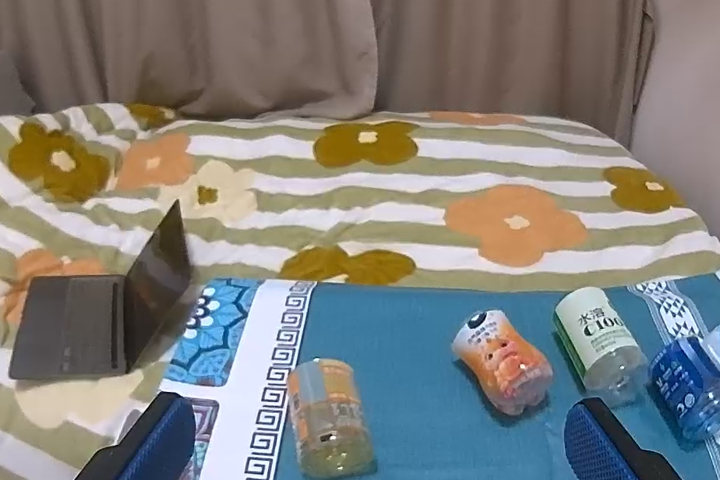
Which edge of the photo, left or right, is the dark laptop @ <84, 325> nearer to?
Answer:
left
If this photo is mirrored horizontally, which side of the orange dragon-print cup @ <513, 374> will the dark laptop @ <84, 325> be on, right or left?
Answer:
right
Is the claim 'the orange dragon-print cup @ <513, 374> is nearer the camera than the dark laptop @ <84, 325>' false?
Answer:
no
A laser rangefinder at the camera fires one pulse that strikes both the dark laptop @ <84, 325> and the orange dragon-print cup @ <513, 374>. Does the reflection off the dark laptop @ <84, 325> come back later?
Answer:
yes
